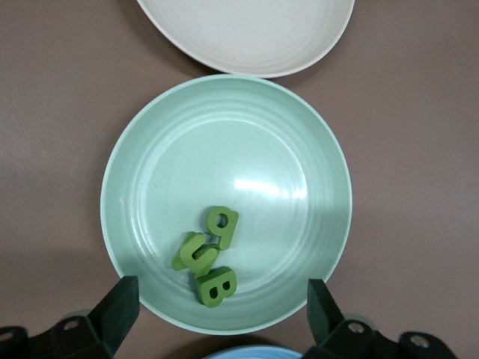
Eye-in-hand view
Prompt: What's the offset between my fingertips and the mint green plate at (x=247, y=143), per axis of my own frame (cm)?
Response: Right: 1.5 centimeters, up: 8.8 centimeters, forward: 8.9 centimeters.

